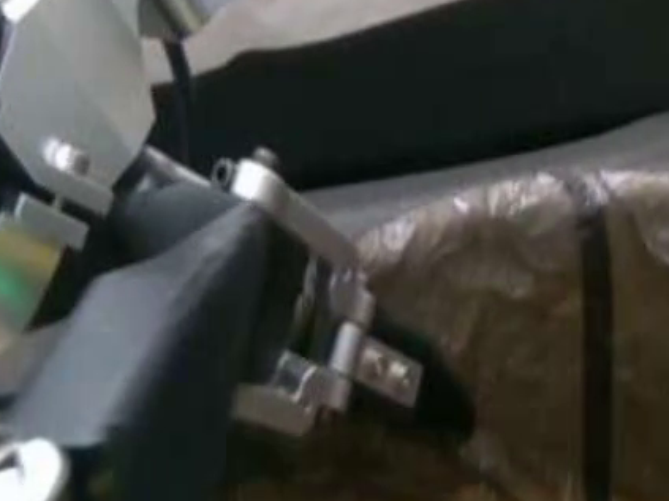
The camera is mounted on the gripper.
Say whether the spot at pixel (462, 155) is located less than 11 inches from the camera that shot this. no
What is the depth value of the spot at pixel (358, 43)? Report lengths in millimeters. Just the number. 638
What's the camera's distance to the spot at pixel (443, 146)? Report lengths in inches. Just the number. 28.0
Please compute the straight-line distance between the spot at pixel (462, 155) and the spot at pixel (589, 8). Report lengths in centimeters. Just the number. 16.3
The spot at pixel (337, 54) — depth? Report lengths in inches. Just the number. 25.0
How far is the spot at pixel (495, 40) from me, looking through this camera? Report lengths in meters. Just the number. 0.683
